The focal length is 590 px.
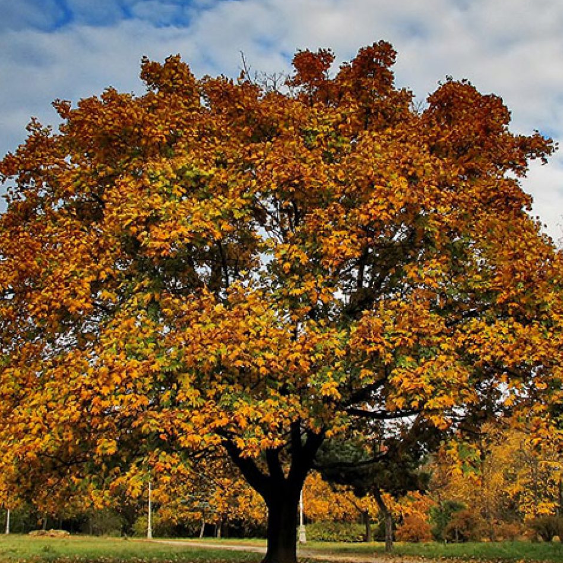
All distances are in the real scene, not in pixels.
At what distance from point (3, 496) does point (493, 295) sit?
11.1 meters

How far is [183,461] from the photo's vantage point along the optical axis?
416 inches

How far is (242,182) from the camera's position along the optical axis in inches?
513

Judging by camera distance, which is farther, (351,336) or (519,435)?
(519,435)

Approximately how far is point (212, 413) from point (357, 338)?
3014 millimetres

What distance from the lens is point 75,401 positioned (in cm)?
1037

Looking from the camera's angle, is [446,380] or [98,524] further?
[98,524]

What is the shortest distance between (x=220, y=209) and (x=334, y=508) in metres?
30.9

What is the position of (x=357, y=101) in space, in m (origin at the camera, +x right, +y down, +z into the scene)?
(1.97, -4.67, 15.40)

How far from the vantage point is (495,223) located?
42.0ft

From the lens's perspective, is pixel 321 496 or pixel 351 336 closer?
pixel 351 336

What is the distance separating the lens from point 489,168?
14.9 meters

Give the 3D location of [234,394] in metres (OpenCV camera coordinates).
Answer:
(-0.85, 2.02, 10.61)

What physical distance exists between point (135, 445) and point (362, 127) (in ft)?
30.7

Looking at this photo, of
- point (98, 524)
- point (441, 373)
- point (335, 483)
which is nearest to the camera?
point (441, 373)

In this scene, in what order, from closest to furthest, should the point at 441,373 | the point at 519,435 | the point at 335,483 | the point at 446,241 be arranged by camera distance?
1. the point at 441,373
2. the point at 446,241
3. the point at 335,483
4. the point at 519,435

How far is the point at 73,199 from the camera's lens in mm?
14651

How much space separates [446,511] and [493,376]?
103ft

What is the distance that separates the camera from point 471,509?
38671 mm

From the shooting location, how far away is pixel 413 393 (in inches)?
419

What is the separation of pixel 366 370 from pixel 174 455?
3773 mm

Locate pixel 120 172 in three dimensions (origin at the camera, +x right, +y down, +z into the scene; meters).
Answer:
(-3.83, -2.59, 14.03)

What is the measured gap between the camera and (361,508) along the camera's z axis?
33.2m
